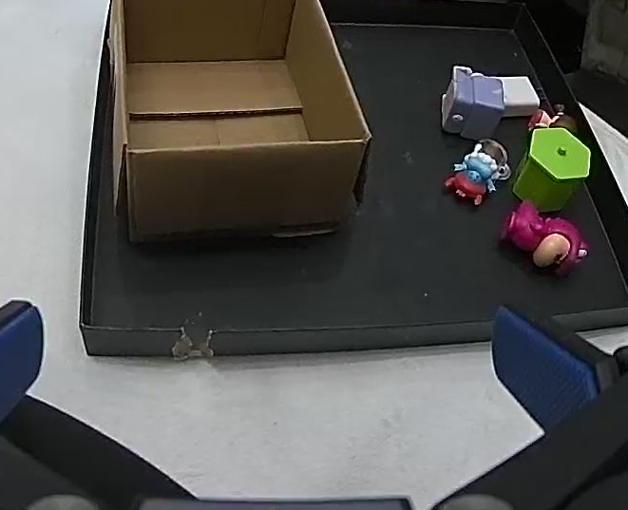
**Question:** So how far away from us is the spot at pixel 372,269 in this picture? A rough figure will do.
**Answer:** 0.47 meters.

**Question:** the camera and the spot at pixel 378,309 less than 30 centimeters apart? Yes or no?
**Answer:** No.

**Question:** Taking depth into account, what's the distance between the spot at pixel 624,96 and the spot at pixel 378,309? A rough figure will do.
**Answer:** 0.75 meters.

